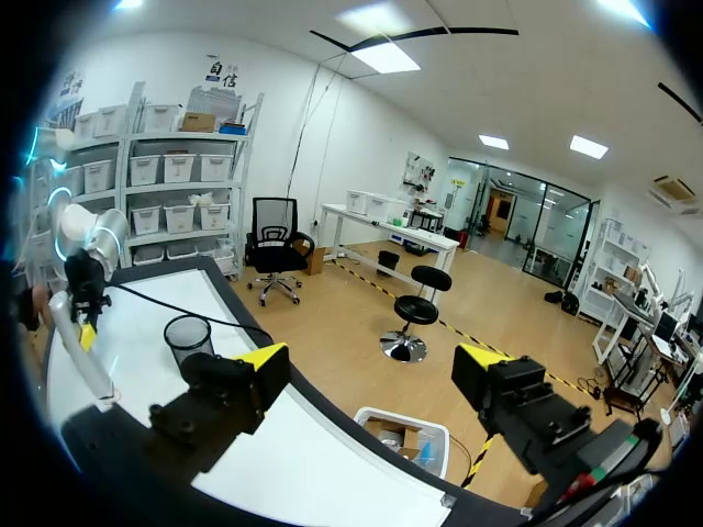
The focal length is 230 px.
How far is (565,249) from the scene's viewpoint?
4.160 meters

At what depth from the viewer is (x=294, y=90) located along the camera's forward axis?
210.8 cm

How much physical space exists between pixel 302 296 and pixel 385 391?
47.95 inches

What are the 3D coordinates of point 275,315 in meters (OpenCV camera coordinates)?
(-0.762, 0.429, 1.769)

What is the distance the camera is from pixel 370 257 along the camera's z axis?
139.83 inches

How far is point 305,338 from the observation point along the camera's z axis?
5.227 ft

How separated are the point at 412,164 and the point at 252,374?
486.5 cm

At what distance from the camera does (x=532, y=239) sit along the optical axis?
15.341 ft

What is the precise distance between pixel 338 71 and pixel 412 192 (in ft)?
9.501

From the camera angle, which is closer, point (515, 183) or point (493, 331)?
point (493, 331)

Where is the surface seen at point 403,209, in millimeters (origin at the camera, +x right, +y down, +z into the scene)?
(384, -581, 2401)

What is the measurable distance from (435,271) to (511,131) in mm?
3548

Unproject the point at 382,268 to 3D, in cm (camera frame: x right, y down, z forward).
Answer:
(17.9, 5.6, 271.9)

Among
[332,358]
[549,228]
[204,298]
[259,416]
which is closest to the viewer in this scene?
[259,416]

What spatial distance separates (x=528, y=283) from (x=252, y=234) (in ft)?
16.031

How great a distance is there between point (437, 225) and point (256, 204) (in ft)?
12.617

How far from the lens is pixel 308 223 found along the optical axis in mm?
3013

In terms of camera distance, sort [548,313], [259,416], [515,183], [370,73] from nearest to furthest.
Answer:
[259,416] → [370,73] → [548,313] → [515,183]

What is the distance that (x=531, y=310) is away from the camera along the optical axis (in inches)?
108.13

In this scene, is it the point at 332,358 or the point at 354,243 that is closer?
the point at 332,358

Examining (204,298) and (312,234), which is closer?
(204,298)

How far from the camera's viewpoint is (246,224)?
234.2cm

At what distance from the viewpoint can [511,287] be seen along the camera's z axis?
354.0 cm
